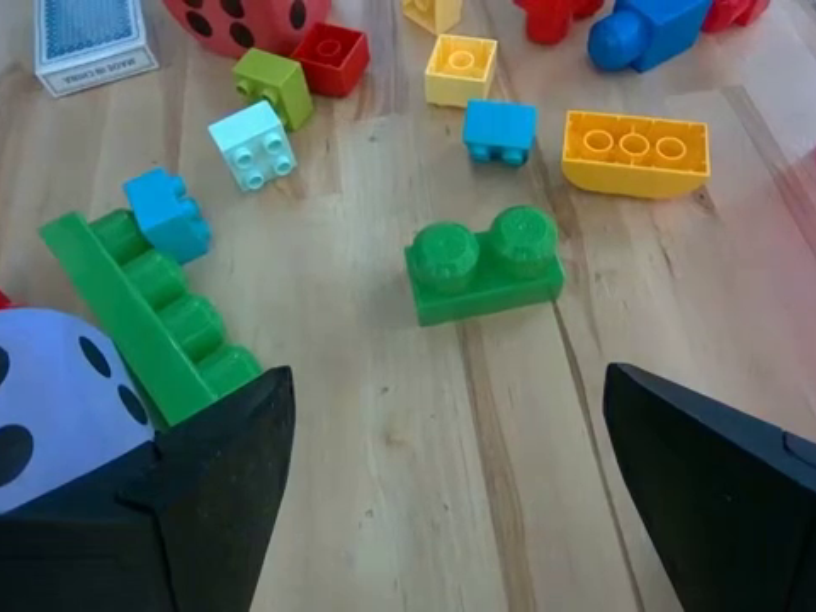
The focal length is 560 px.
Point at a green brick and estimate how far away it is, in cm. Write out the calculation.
Position in the image: (487, 272)
Opposite edges: (411, 279), (556, 249)
Span in the image = √((556 - 411)² + (279 - 249)²) = 148 px
Actual span ≈ 5.8 cm
Depth = focal length × actual span / span in the image = 560 × 5.8 / 148 = 21.9 cm
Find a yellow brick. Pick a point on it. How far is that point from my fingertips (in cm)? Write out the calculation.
Where the fingertips would meet: at (465, 400), depth ≈ 10.9 cm
Yellow brick: at (634, 155), depth ≈ 25.0 cm
Forward = object depth - fingertip depth = 25.0 - 10.9 = 14.1 cm
Right of the fingertips ≈ 9.1 cm
Down from the fingertips ≈ -8.7 cm
Distance = √(forward² + right² + down²) = √(14.1² + 9.1² + (-8.7)²) = 18.9 cm
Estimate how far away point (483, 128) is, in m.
0.25
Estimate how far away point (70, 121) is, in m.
0.32
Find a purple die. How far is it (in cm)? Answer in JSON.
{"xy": [7, 408], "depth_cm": 15.5}
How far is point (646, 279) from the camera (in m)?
0.24
